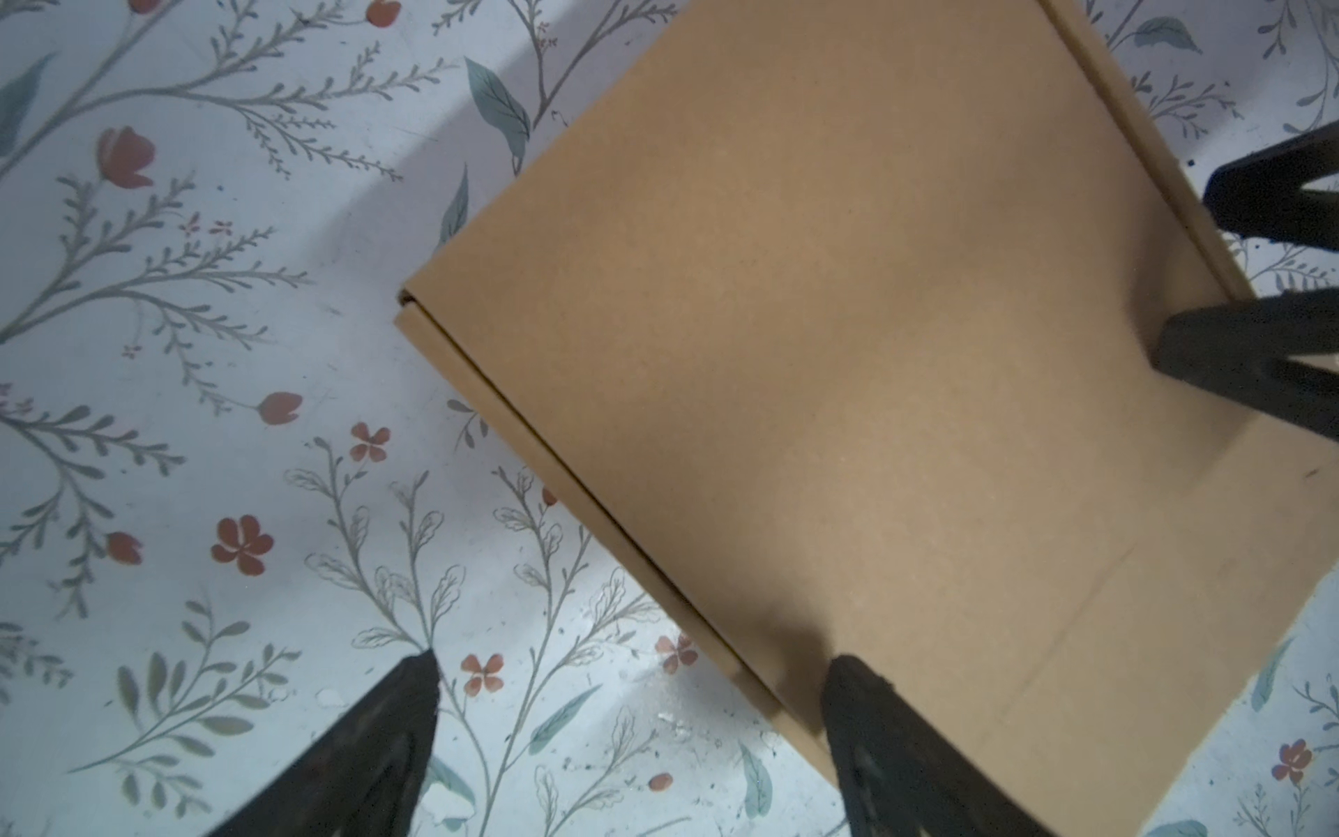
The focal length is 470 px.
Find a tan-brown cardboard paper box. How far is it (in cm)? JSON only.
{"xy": [867, 224], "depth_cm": 10.3}
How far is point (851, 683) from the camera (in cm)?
8.5
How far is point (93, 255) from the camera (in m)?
0.127
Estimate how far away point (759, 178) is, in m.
0.100
